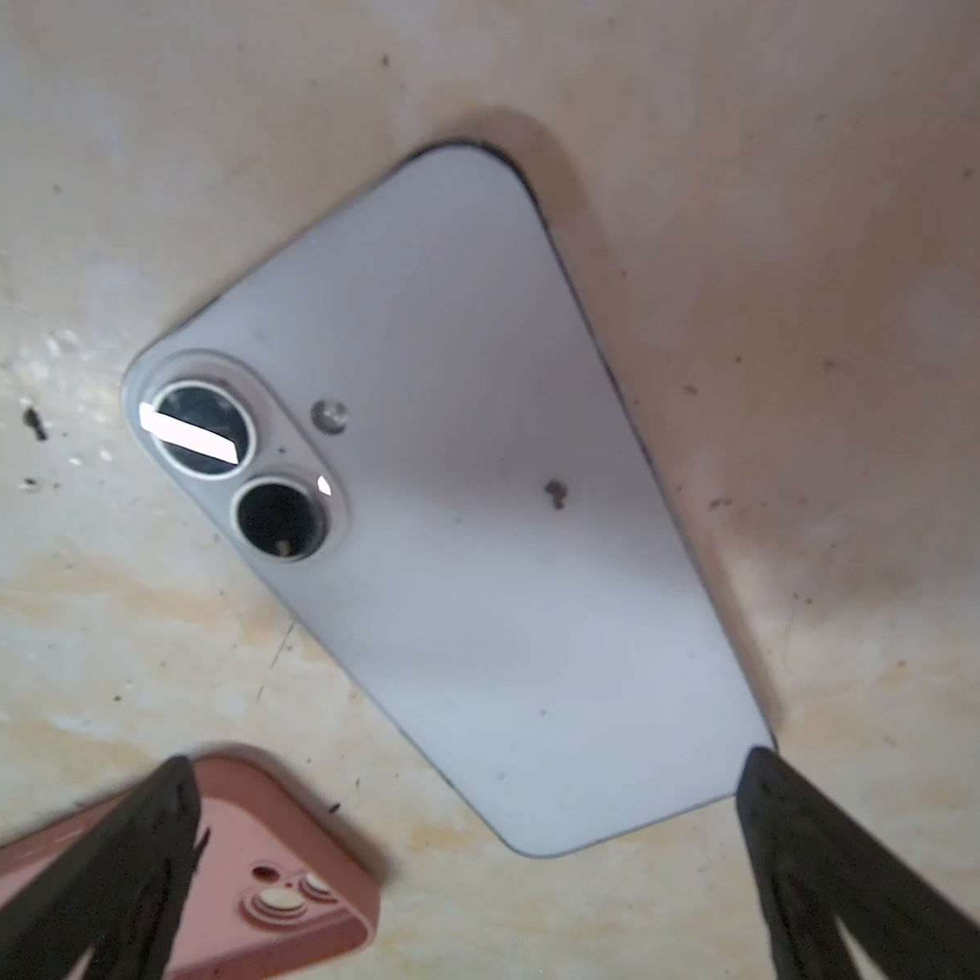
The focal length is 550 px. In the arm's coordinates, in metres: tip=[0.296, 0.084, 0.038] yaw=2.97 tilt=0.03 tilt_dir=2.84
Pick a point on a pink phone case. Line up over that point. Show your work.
Pink phone case: pixel (285, 903)
Spot straight below the gripper: (451, 668)
Gap right in the image ≈ -0.049 m
Gap up in the image ≈ -0.092 m
Image right, in the arm's axes = (cos(yaw), sin(yaw)) = (cos(2.97), sin(2.97)) = (-0.985, 0.171)
Image up, in the arm's axes = (-sin(yaw), cos(yaw)) = (-0.171, -0.985)
Move = gap right × image right + gap up × image up = -0.049 × (-0.985, 0.171) + (-0.092) × (-0.171, -0.985) = (0.064, 0.082) m
Goal = tip + move = (0.296, 0.084) + (0.064, 0.082) = (0.360, 0.166) m
Distance to move = √(0.064² + 0.082²) = 0.104 m
Lined up to begin with (within 0.02 m)? 0.104 ≥ 0.02, so no
